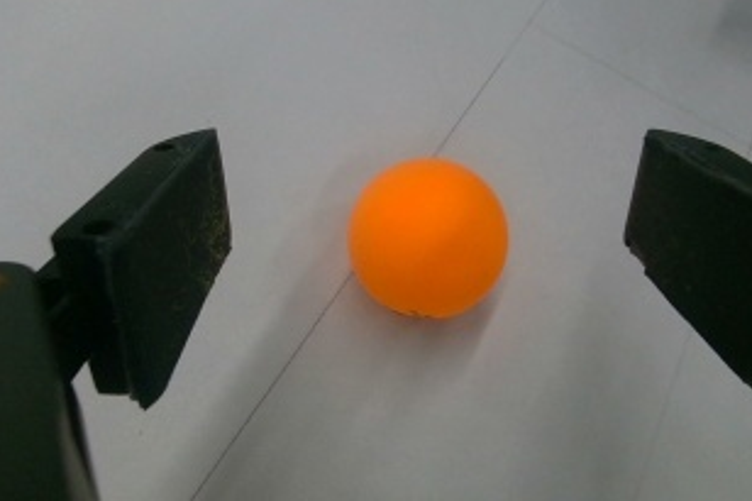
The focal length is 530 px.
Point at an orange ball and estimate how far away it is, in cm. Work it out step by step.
Position in the image: (428, 238)
Edge pixels: (349, 231), (507, 245)
Size in pixels = √((507 - 349)² + (245 - 231)²) = 159 px
Actual size ≈ 3.7 cm
Distance from the camera = focal length · actual size / size in pixels = 530 · 3.7 / 159 = 12.3 cm
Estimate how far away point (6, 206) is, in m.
0.141
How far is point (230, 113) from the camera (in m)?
0.165
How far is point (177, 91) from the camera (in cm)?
16.5
